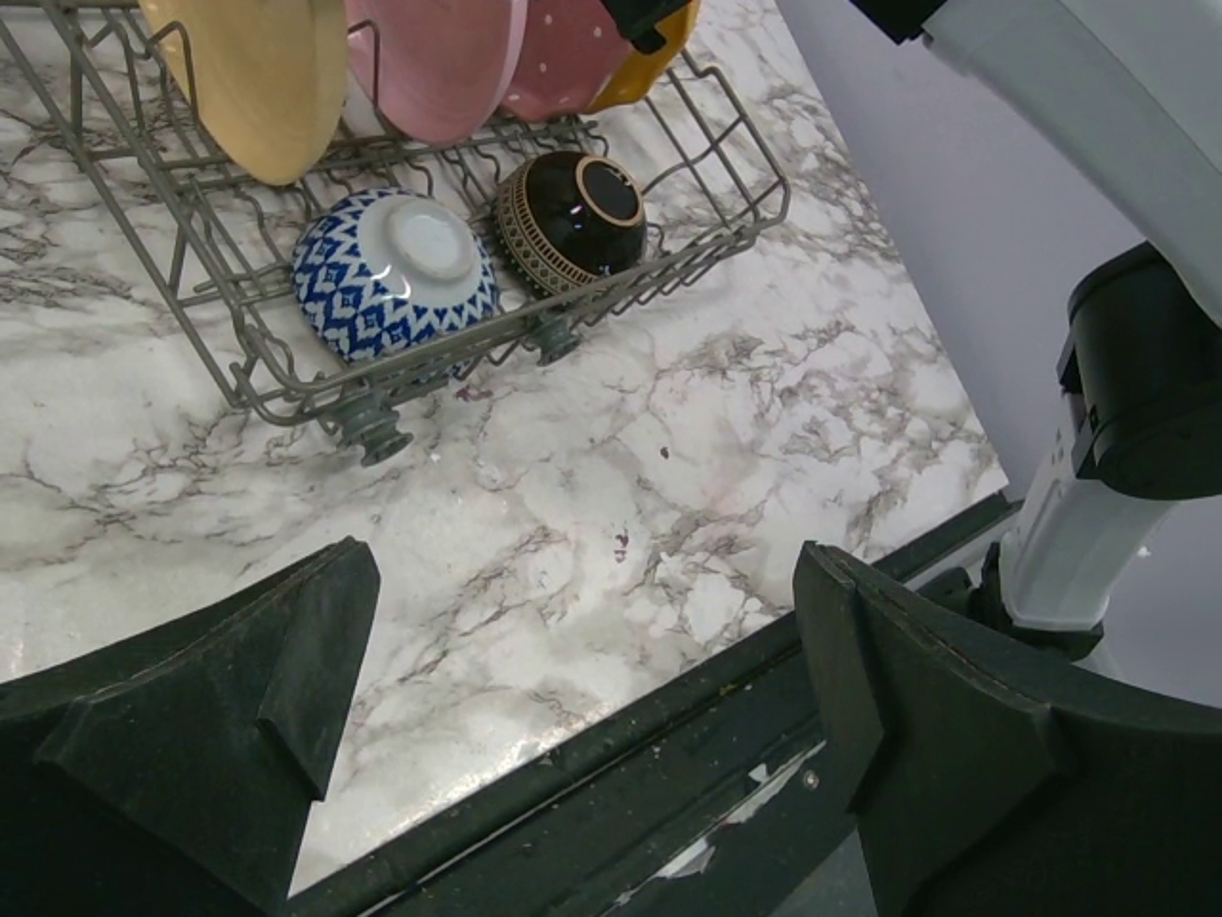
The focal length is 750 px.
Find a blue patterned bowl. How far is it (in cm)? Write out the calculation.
Location: (392, 272)
Edges: (299, 299), (478, 237)
Apparent size = √((478 - 299)² + (299 - 237)²) = 189 px
Real size ≈ 10.2 cm
Distance = focal length · real size / apparent size = 750 · 10.2 / 189 = 40.5 cm
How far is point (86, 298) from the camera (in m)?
0.355
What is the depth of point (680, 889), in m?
0.424
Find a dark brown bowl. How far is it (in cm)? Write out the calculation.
Location: (569, 209)
Edges: (505, 242), (639, 192)
Apparent size = √((639 - 505)² + (242 - 192)²) = 143 px
Real size ≈ 9.6 cm
Distance = focal length · real size / apparent size = 750 · 9.6 / 143 = 50.3 cm
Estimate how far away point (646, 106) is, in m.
0.663
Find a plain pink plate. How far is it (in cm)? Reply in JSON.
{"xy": [447, 56], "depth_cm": 44.1}
